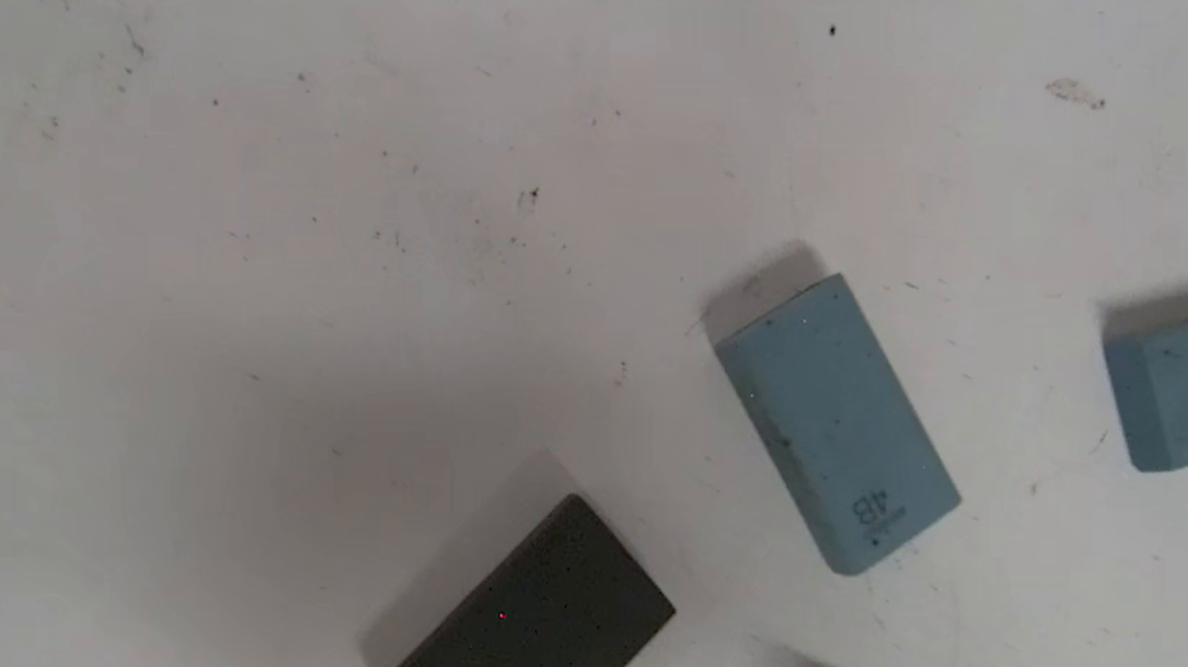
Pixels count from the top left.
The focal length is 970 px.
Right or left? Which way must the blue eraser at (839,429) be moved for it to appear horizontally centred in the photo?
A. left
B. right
A
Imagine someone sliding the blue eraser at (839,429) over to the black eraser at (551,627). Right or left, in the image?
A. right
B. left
B
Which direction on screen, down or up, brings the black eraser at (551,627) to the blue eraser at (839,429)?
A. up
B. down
A
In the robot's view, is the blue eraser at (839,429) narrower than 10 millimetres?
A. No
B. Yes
A
